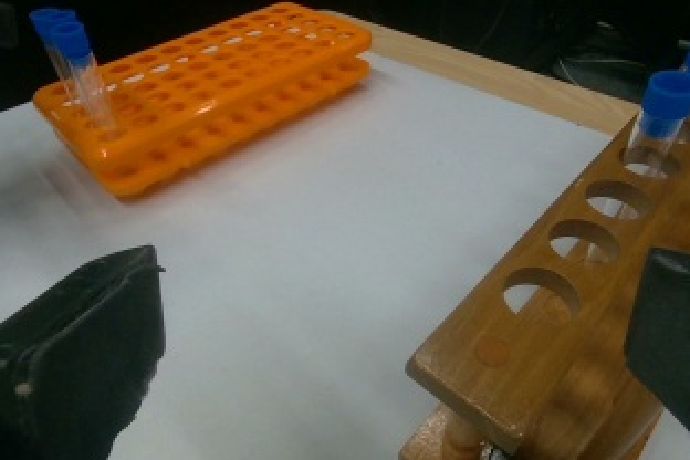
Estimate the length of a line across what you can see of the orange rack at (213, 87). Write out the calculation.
Physical size ≈ 23.8 cm
Edges: (71, 147), (370, 38)
Size in the image = √((370 − 71)² + (147 − 38)²) = 318 px
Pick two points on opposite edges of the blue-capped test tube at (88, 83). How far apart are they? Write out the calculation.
Physical size ≈ 5.9 cm
Edges: (64, 24), (105, 126)
Size in the image = √((105 − 64)² + (126 − 24)²) = 110 px
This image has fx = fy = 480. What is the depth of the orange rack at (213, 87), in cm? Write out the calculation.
Distance from the camera = focal length × physical size / size in the image = 480 × 23.8 / 318 = 35.9 cm
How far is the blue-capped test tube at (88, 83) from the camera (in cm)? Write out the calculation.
Distance from the camera = focal length × physical size / size in the image = 480 × 5.9 / 110 = 25.7 cm
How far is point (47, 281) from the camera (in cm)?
28.1
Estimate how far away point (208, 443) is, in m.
0.207
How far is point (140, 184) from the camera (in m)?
0.315
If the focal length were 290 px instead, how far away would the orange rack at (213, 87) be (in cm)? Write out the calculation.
Distance from the camera = focal length × physical size / size in the image = 290 × 23.8 / 318 = 21.7 cm
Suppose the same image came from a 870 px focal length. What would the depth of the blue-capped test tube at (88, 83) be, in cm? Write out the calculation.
Distance from the camera = focal length × physical size / size in the image = 870 × 5.9 / 110 = 46.7 cm
